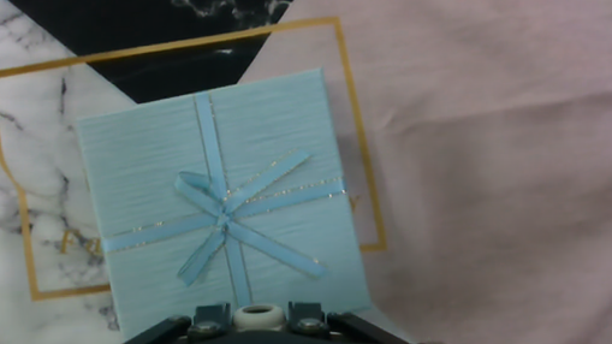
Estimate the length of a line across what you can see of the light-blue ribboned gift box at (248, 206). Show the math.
Real size ~ 15.2 cm
Edge pixels: (102, 238), (342, 187)
Size in pixels = sqrt((342 - 102)**2 + (238 - 187)**2) = 245 px
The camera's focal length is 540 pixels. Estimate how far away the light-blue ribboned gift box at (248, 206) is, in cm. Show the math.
Distance = focal length * real size / size in pixels = 540 * 15.2 / 245 = 33.5 cm
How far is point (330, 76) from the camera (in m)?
0.399
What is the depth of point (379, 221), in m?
0.404
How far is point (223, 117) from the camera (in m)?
0.338
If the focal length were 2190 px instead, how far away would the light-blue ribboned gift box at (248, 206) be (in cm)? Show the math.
Distance = focal length * real size / size in pixels = 2190 * 15.2 / 245 = 135.9 cm
